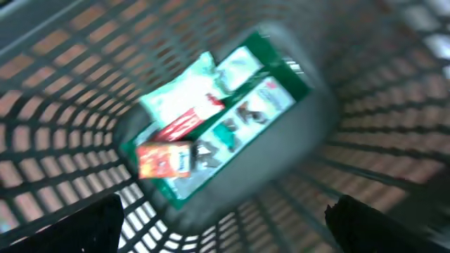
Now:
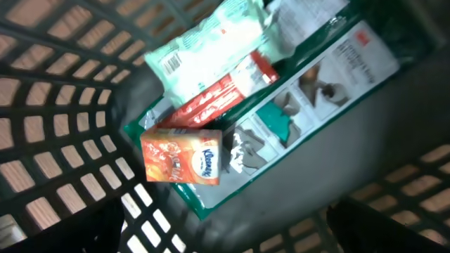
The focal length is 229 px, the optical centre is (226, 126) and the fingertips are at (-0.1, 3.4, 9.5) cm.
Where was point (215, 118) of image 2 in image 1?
[186, 134]
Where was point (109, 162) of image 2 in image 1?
[113, 167]
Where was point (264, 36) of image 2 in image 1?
[214, 85]
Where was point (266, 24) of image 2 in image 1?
[215, 78]
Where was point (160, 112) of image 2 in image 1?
[148, 133]
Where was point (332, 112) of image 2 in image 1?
[259, 128]
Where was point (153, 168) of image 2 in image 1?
[145, 167]
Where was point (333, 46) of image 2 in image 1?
[255, 90]
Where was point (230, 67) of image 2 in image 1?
[194, 103]
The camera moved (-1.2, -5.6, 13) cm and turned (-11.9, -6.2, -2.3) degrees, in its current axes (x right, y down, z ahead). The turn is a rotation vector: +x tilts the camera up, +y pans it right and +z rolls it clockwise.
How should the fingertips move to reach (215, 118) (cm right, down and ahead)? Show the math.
In image 1: (186, 134)
Lens distortion: small
With the camera's turn undone = (186, 134) rotated by (11.9, 6.2, 2.3) degrees = (212, 85)
Disparity in y = 85 - 118 = -33 px
Pixels from centre = 85 - 126 = -41 px
Depth = (focal length × move down - pixels from centre × move ahead) / disparity = (229 × (-5.6) - (-41) × 13) / (-33) = (-1282.4 - (-533)) / (-33) = -749.4 / (-33) = 22.7 cm
Right of the camera = (x - centre x) × depth / focal length = (215 - 226) × 22.7 / 229 = -1.1 cm
Down from the camera = (y - centre y) × depth / focal length = (118 - 126) × 22.7 / 229 = -0.8 cm
Offset = (right, down, depth) - fingertips = (-1.1, -0.8, 22.7) - (-0.1, 3.4, 9.5) = (-1.0, -4.2, 13.2) cm
Between the fingers? no
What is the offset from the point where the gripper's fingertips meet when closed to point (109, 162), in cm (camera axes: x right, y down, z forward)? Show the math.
In image 1: (113, 167)
Lens distortion: small
With the camera's turn undone = (113, 167) rotated by (11.9, 6.2, 2.3) degrees = (143, 114)
Disparity in y = 114 - 162 = -48 px
Pixels from centre = 114 - 126 = -12 px
Depth = (focal length × move down - pixels from centre × move ahead) / disparity = (229 × (-5.6) - (-12) × 13) / (-48) = (-1282.4 - (-156)) / (-48) = -1126.4 / (-48) = 23.5 cm
Right of the camera ≈ -12.2 cm
Down from the camera ≈ 3.7 cm
Offset = (right, down, depth) - fingertips = (-12.2, 3.7, 23.5) - (-0.1, 3.4, 9.5) = (-12.1, 0.3, 14.0) cm
Between the fingers? no
